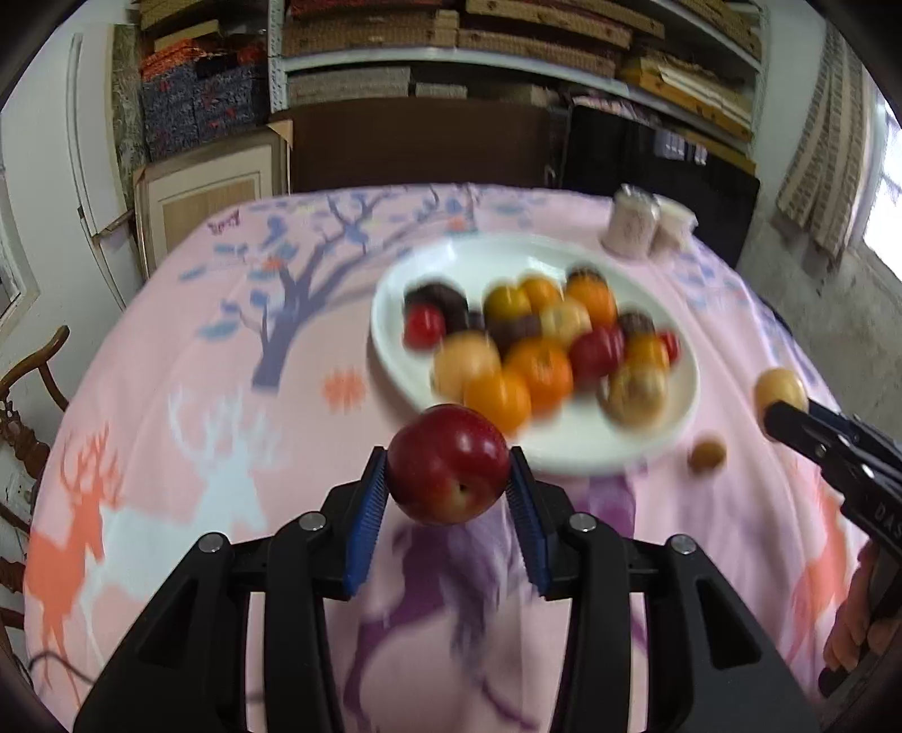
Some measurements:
A scanner reads this picture one horizontal line at a time, beginning with the top line. Which of the red fruit located at <449, 459> or the small red tomato located at <424, 327> does it reach first?
The small red tomato
Would the camera flash's light be stronger by the time it reached the small red tomato located at <424, 327> than at the red fruit located at <449, 459>?
No
